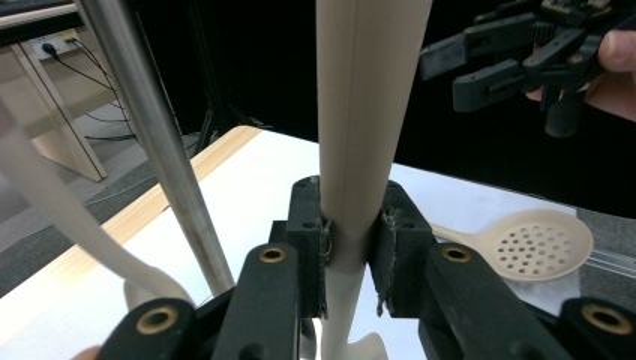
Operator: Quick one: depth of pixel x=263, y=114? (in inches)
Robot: Close to 63.9in.
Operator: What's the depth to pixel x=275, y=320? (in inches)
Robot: About 2.1in from the camera.
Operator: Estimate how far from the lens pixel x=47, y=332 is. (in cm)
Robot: About 33.9cm from the camera.
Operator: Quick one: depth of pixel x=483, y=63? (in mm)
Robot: 968mm from the camera.
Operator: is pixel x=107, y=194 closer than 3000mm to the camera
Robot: yes
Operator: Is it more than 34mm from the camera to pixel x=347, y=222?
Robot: yes
